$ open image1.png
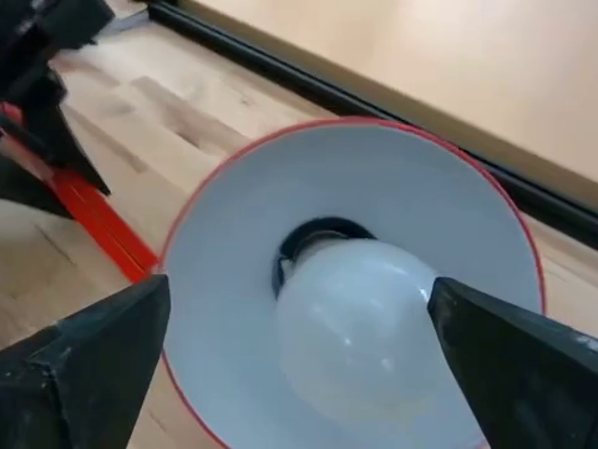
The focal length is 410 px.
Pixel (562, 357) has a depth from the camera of 7 centimetres.
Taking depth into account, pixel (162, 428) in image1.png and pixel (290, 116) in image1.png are 30 centimetres apart.
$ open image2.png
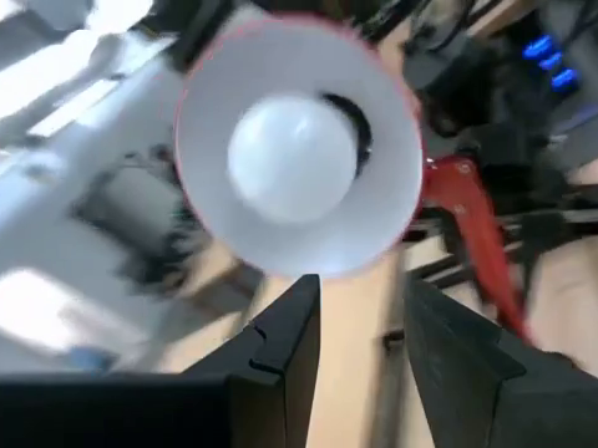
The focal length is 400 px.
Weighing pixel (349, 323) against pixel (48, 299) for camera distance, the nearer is pixel (349, 323).
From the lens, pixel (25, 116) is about 393 centimetres away.
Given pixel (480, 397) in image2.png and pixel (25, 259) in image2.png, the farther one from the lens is pixel (25, 259) in image2.png.
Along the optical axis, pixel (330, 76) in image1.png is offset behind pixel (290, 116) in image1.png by 9 centimetres.
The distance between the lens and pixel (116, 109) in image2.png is 442 centimetres.
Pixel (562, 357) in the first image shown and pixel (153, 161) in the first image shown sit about 31 centimetres from each other.
